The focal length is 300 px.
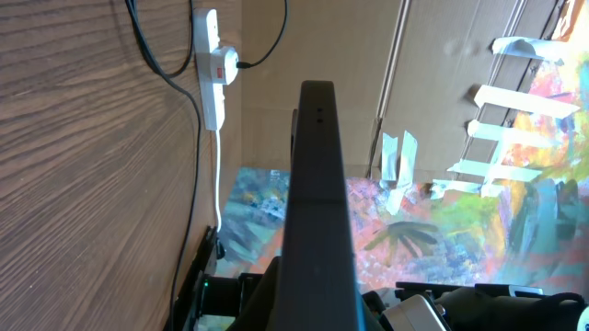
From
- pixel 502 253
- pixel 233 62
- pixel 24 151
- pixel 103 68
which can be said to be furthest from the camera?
pixel 502 253

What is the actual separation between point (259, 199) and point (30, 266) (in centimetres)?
94.5

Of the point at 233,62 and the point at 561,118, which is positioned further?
the point at 561,118

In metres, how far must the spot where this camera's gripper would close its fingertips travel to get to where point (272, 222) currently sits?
1.11

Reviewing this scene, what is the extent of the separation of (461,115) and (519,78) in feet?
0.61

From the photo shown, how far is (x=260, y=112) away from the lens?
95.5cm

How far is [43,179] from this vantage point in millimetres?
197

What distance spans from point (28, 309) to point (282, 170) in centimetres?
87.7

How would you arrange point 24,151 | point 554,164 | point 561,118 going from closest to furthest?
point 24,151 → point 561,118 → point 554,164

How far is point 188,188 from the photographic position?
19.37 inches

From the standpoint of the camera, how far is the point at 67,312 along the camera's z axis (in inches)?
9.06

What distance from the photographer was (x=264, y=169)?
105.7 centimetres

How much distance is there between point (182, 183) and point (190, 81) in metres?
0.16

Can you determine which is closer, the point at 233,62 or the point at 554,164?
the point at 233,62

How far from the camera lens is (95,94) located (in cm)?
24.1

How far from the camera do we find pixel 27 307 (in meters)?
0.19

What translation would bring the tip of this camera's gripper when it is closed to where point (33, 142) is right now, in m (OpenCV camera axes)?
(-0.164, -0.049, 0.092)

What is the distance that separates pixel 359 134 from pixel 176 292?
721 mm

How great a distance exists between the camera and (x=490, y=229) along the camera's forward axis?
1.18 m

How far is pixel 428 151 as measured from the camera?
3.341 ft

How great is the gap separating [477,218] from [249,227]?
2.925ft

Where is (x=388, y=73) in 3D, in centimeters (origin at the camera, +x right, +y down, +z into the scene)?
(28.0, -27.9, 89.4)

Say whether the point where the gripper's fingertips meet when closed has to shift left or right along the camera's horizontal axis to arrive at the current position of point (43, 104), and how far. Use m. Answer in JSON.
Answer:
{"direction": "left", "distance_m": 0.162}

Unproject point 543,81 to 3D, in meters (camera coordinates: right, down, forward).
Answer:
(0.752, -0.257, 0.896)

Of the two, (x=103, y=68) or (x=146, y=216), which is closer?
(x=103, y=68)

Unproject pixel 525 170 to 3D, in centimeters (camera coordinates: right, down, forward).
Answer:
(82.2, 1.6, 105.5)

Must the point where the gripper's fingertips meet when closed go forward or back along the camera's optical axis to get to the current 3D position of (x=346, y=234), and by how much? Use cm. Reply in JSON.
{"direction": "back", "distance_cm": 2.2}
